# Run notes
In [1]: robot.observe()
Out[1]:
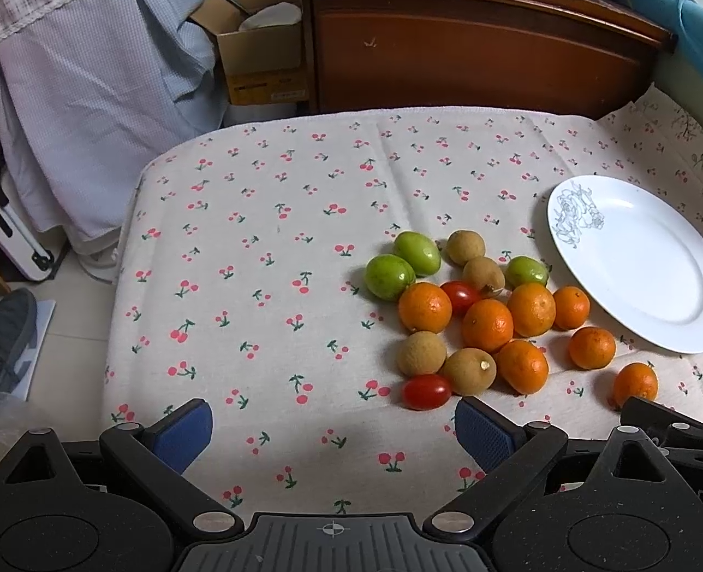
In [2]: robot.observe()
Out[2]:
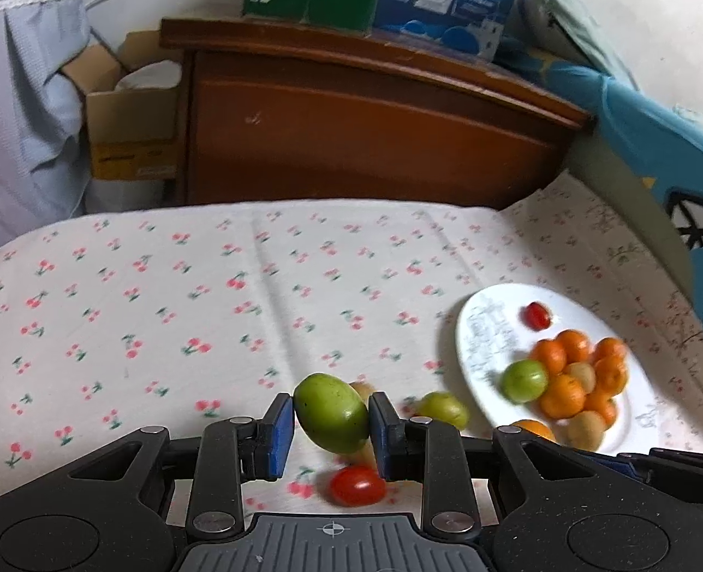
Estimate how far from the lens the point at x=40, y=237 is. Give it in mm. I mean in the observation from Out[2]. The camera is 262 mm from the point at x=40, y=237.
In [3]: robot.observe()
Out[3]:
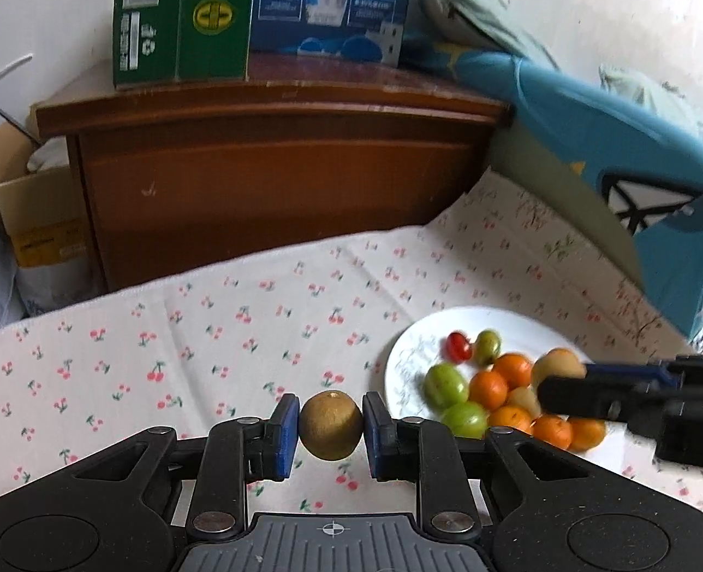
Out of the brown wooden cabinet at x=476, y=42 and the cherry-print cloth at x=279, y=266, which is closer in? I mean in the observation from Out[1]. The cherry-print cloth is in front.
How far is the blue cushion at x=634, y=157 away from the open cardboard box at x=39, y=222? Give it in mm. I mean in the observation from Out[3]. Roughly 666 mm in a straight line.
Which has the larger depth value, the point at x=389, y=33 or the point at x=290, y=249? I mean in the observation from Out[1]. The point at x=389, y=33 is the more distant one.
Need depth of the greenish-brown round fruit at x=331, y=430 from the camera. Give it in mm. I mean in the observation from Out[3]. Close to 133 mm.
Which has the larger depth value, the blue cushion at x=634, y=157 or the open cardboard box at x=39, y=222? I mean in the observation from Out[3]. Farther: the open cardboard box
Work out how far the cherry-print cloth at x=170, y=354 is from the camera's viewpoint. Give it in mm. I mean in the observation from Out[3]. Roughly 279 mm from the viewpoint.
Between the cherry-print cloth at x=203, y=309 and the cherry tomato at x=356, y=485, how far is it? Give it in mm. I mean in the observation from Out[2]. 154 mm or so.
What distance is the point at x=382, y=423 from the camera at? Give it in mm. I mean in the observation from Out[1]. Close to 213 mm.
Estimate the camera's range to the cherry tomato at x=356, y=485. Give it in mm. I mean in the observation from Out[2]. Maybe 182 mm.
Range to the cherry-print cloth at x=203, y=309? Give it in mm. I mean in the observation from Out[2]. I'd estimate 262 mm.
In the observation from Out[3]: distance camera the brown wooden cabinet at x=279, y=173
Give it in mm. Approximately 383 mm.
